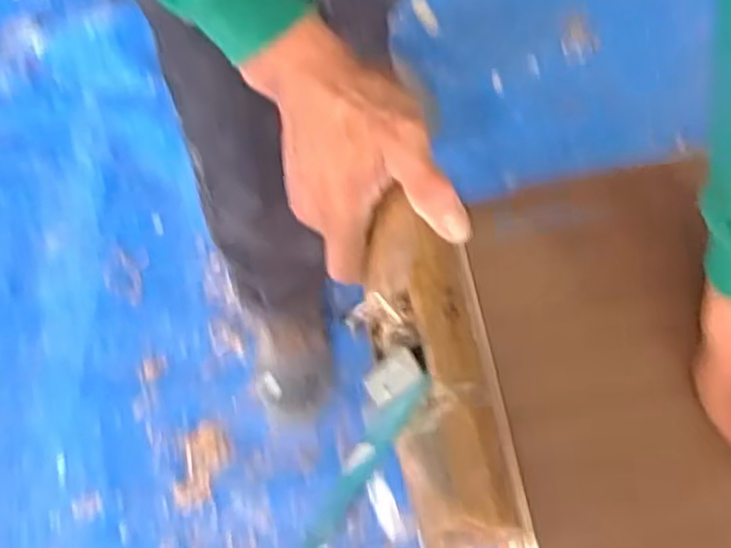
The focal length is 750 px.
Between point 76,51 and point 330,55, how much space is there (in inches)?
43.86

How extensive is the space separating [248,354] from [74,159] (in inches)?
18.84

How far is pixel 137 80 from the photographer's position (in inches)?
52.89

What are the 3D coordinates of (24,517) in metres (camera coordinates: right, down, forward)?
(-0.465, 0.341, 1.103)

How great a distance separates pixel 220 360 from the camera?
3.795 ft

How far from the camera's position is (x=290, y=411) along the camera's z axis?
3.329 feet

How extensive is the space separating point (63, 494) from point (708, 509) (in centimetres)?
95.9

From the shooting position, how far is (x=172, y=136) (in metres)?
1.300

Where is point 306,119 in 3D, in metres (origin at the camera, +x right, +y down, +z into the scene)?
(-0.032, -0.091, 0.451)

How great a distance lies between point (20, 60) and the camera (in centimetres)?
143.3

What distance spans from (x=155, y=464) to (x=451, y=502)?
82.3 centimetres

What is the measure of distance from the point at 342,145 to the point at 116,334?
83.7cm

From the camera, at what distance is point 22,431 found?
45.43 inches

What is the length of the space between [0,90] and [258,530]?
3.031 ft

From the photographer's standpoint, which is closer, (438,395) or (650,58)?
(438,395)

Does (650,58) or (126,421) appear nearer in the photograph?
(126,421)

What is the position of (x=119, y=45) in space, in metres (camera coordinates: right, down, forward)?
(-0.420, -0.402, 1.387)

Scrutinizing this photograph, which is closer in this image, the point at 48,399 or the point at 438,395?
the point at 438,395

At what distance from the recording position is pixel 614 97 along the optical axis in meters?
1.223

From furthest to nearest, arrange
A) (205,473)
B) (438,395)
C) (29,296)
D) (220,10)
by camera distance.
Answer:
(29,296) → (205,473) → (220,10) → (438,395)

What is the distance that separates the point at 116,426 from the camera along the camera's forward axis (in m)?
1.114

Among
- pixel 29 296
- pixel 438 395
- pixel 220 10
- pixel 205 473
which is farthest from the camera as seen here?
pixel 29 296

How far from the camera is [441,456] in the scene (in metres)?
0.367
